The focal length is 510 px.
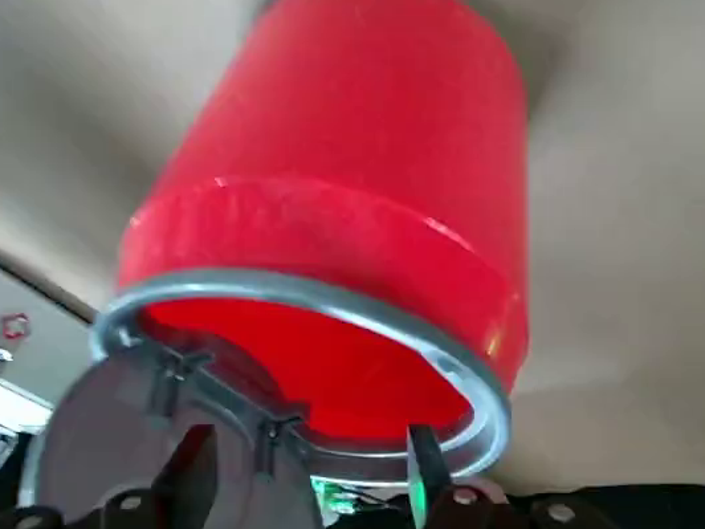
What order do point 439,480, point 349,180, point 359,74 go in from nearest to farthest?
point 439,480, point 349,180, point 359,74

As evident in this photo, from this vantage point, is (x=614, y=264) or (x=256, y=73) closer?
(x=256, y=73)

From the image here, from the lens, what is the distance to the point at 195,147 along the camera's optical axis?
0.186 metres

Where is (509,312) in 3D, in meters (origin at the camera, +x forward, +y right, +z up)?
(0.178, 0.054, -0.016)

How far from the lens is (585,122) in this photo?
310 mm

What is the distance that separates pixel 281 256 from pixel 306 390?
0.134m

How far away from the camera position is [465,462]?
0.202 meters

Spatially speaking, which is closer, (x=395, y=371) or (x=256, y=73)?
(x=256, y=73)

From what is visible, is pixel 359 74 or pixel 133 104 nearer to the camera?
pixel 359 74

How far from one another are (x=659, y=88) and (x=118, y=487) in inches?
12.78

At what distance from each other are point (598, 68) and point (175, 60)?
0.257 metres

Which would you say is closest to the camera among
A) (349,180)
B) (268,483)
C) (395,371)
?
(349,180)

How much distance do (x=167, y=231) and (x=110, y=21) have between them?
0.227 m

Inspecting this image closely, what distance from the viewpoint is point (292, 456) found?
0.251 metres

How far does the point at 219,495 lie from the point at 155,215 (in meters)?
0.115

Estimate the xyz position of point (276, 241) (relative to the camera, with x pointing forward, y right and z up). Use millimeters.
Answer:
(152, -23, 7)

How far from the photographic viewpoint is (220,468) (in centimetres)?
21.3

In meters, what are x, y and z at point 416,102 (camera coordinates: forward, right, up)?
(0.198, 0.025, 0.062)

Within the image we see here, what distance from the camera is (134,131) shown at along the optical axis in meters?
0.386

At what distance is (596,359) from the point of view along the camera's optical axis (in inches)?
19.65

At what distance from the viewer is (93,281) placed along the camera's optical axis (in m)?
0.572

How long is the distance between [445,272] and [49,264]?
54.4 cm

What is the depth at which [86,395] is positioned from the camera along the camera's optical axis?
0.180 m
